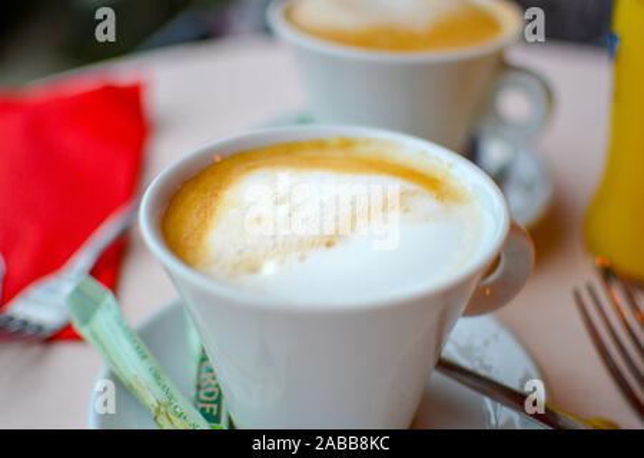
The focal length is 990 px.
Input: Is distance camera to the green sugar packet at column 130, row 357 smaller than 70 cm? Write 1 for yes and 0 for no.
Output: 1
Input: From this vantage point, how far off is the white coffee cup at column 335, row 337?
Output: 25.0 cm.
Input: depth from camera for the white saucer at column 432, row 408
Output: 30.2 cm.
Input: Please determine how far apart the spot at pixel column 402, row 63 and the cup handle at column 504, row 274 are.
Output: 12.7 cm.
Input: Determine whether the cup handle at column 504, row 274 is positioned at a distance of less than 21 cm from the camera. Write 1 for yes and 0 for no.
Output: 0
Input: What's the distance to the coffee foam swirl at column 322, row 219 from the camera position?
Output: 27.3 cm.
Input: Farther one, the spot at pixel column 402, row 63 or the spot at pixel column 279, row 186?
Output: The spot at pixel column 402, row 63.
